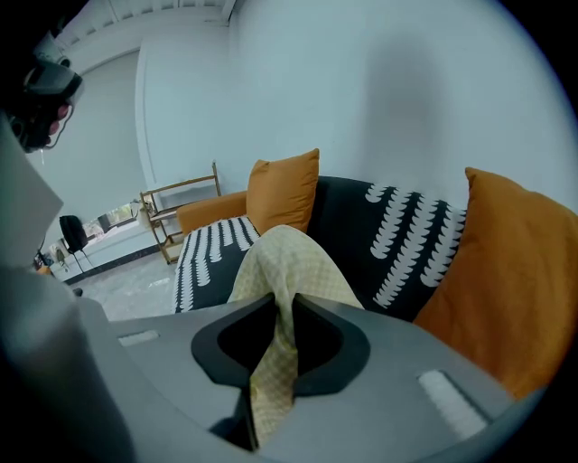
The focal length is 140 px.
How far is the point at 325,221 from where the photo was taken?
45.6cm

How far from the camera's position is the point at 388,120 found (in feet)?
0.812

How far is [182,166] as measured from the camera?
1036mm

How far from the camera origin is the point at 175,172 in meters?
1.016

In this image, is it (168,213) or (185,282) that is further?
(168,213)

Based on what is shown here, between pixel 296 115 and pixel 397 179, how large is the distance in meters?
0.501

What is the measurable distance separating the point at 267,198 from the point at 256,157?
0.685 meters

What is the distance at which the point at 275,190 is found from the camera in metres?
0.453

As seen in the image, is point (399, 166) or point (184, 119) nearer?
point (399, 166)

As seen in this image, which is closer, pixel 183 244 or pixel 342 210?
pixel 342 210

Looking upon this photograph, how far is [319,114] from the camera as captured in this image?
418mm

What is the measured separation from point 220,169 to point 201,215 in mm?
694

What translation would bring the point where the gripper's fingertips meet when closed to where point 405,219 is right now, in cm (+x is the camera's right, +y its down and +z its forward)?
(27.3, -7.5, 15.0)

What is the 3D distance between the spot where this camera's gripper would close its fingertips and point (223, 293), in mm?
343

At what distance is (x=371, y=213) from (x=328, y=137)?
0.318 m

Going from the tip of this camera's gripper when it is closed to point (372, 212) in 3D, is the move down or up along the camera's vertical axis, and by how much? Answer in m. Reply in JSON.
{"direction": "up", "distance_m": 0.095}

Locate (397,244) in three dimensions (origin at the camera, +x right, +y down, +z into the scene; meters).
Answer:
(0.254, 0.036, 0.267)

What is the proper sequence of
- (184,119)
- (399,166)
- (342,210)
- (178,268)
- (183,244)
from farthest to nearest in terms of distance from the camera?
(184,119), (183,244), (178,268), (342,210), (399,166)

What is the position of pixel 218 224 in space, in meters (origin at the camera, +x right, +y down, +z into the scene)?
(-0.430, -0.027, 0.784)

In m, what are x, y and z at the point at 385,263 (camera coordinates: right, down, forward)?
(0.237, 0.085, 0.290)

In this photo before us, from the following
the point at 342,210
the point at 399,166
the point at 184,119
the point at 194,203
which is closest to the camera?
the point at 399,166

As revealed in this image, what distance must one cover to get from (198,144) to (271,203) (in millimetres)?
1209

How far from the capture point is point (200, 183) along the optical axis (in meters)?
1.170

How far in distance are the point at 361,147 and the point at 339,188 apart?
5.68 inches

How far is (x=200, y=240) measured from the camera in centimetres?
64.9

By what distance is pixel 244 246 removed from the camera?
0.567 metres

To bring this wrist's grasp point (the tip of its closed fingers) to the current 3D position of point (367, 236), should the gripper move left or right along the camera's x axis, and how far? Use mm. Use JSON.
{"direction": "right", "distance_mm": 215}
